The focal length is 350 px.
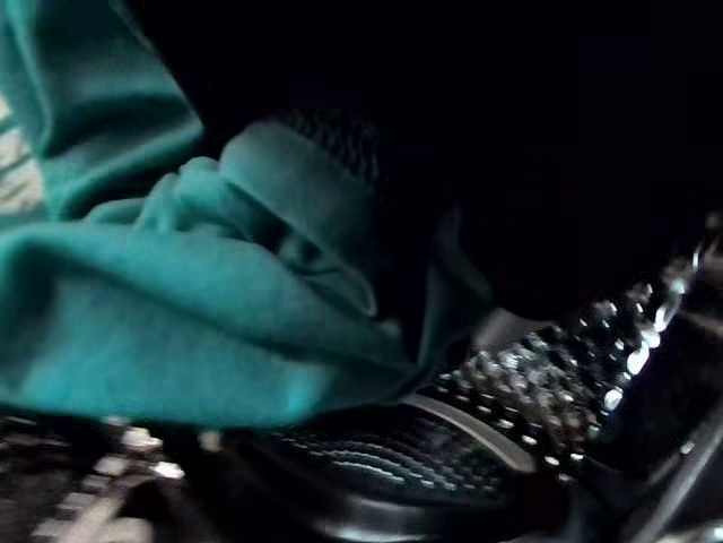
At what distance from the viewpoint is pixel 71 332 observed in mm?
68

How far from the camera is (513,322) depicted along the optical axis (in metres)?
0.080

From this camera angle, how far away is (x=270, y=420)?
0.240 ft

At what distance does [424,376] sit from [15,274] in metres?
0.069

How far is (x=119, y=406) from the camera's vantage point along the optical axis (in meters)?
0.075

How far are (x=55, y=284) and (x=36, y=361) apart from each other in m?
0.015

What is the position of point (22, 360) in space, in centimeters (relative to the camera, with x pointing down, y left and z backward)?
(1.1, 5.5, -5.6)

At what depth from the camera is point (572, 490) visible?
138mm

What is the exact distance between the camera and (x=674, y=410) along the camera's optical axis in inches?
6.06

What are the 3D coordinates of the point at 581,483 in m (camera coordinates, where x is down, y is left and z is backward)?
(0.076, -0.085, -0.140)

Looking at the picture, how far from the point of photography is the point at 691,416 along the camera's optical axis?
149 millimetres

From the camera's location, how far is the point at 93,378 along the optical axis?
0.247 feet

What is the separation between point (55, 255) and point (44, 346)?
22 millimetres

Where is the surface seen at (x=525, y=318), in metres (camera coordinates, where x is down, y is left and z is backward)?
(0.005, -0.033, -0.074)

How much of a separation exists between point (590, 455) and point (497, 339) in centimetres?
10.3

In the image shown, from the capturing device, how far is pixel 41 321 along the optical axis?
5.2cm

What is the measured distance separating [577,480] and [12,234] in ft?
0.607
